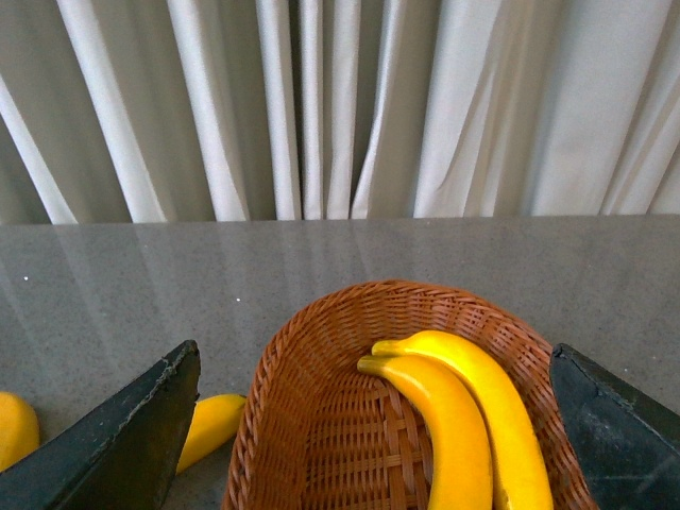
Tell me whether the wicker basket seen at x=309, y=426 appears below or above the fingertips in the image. Below.
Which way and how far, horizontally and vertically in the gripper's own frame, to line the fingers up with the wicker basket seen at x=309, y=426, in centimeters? Left: 3.3 centimeters, down: 21.9 centimeters.
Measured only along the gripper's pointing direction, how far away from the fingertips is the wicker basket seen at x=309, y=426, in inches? 6.0 inches.
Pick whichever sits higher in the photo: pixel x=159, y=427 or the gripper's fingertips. The gripper's fingertips.
